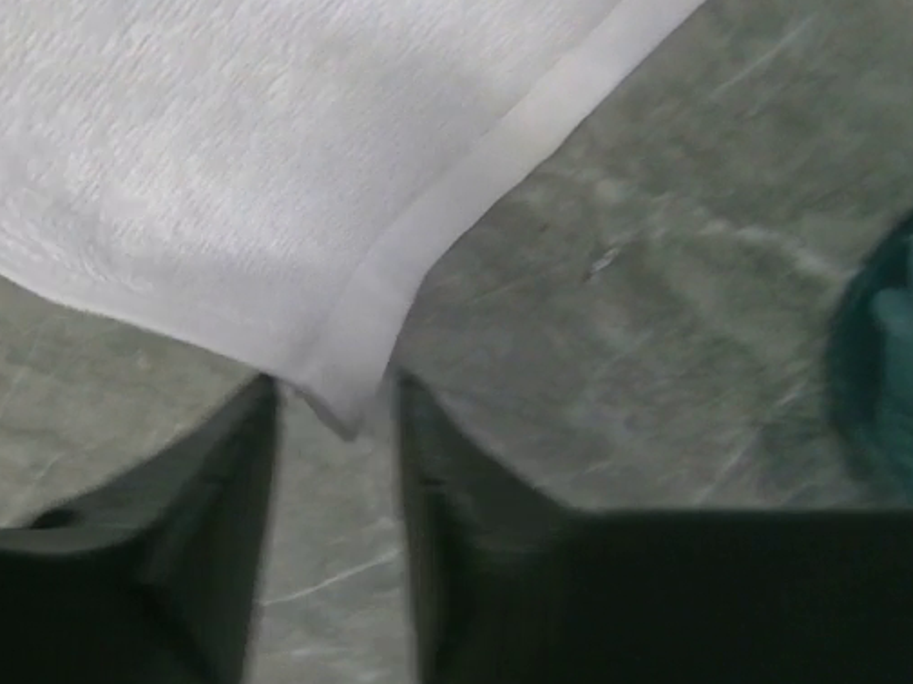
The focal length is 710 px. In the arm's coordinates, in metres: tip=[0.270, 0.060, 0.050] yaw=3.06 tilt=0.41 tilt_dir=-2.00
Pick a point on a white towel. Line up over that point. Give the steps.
White towel: pixel (207, 104)
Going straight down, the gripper lands at: (318, 298)
Error right in the picture ≈ -0.023 m
Error up in the picture ≈ 0.050 m
Picture right, in the arm's axes = (cos(yaw), sin(yaw)) = (cos(3.06), sin(3.06)) = (-0.997, 0.082)
Picture up, in the arm's axes = (-sin(yaw), cos(yaw)) = (-0.082, -0.997)
Move = error right × picture right + error up × picture up = -0.023 × (-0.997, 0.082) + 0.050 × (-0.082, -0.997) = (0.019, -0.052) m
Goal = tip + move = (0.270, 0.060) + (0.019, -0.052) = (0.289, 0.008) m
Length of the move = √(0.019² + (-0.052)²) = 0.055 m
Lined up already (within 0.02 m)? 0.055 ≥ 0.02, so no
